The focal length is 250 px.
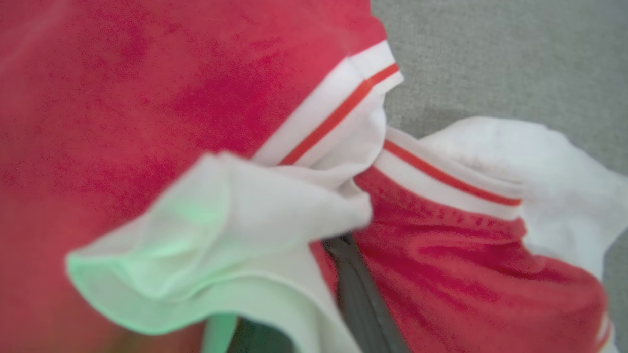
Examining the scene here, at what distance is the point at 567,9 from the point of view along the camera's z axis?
11.9 cm

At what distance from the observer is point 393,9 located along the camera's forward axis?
0.362 ft

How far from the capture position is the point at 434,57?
0.11 m

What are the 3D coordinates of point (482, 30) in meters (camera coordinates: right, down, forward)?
(0.080, -0.070, 0.114)

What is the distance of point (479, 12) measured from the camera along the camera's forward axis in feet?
0.38

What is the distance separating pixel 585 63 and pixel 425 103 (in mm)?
93

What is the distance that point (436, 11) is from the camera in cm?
11.2

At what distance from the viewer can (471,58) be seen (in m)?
0.11

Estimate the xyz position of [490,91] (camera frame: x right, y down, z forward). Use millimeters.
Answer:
(82, -39, 113)

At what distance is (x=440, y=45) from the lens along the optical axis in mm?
112

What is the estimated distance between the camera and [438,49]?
0.11 m

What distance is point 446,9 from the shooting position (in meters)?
0.11

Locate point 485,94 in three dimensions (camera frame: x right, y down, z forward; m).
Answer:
(0.079, -0.038, 0.113)
